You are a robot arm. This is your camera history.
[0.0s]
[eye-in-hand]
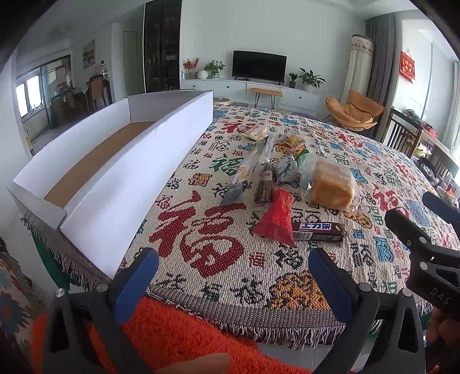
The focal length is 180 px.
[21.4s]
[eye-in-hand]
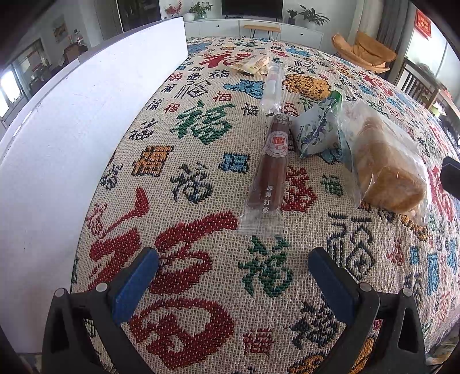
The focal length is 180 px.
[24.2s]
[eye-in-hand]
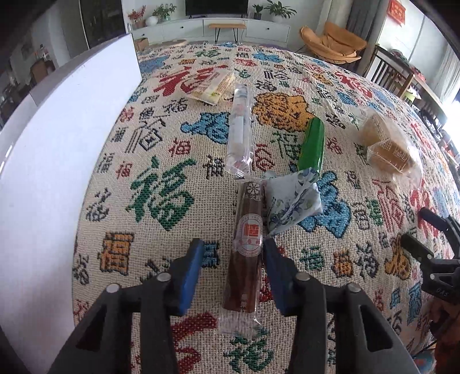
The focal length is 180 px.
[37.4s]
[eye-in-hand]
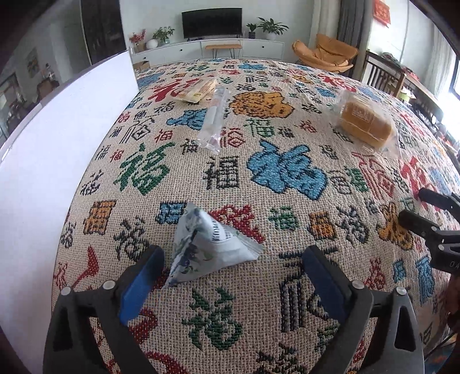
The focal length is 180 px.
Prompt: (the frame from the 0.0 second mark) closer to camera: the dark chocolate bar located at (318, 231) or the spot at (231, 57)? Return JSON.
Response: {"estimate": "dark chocolate bar located at (318, 231)"}

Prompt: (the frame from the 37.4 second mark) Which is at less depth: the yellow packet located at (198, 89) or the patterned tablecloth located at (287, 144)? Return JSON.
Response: {"estimate": "patterned tablecloth"}

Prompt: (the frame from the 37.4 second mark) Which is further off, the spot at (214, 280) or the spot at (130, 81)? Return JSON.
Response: {"estimate": "spot at (130, 81)"}

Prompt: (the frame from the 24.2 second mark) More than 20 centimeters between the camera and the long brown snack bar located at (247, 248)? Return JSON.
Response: {"estimate": false}

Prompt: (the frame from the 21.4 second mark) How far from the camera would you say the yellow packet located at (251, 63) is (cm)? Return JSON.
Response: {"estimate_cm": 21.2}

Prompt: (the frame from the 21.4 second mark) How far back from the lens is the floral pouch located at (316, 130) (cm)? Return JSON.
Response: {"estimate_cm": 12.2}

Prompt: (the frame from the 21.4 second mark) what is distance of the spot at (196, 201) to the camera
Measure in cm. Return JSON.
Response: {"estimate_cm": 12.5}

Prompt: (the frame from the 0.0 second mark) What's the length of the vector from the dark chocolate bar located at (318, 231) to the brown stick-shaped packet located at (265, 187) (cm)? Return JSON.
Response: {"estimate_cm": 10.0}

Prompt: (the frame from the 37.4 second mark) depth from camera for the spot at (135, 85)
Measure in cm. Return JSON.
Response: {"estimate_cm": 25.2}

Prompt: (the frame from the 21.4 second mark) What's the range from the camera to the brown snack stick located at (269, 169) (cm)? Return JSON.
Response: {"estimate_cm": 11.7}

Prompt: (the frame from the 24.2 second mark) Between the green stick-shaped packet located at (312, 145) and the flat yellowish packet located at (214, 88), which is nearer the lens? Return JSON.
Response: {"estimate": "green stick-shaped packet"}

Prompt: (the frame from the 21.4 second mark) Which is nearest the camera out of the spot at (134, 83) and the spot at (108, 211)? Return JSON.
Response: {"estimate": "spot at (108, 211)"}

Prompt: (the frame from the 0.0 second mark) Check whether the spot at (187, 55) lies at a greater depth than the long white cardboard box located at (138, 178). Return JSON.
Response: {"estimate": true}

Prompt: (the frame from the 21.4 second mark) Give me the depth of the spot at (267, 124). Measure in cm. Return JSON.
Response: {"estimate_cm": 16.5}

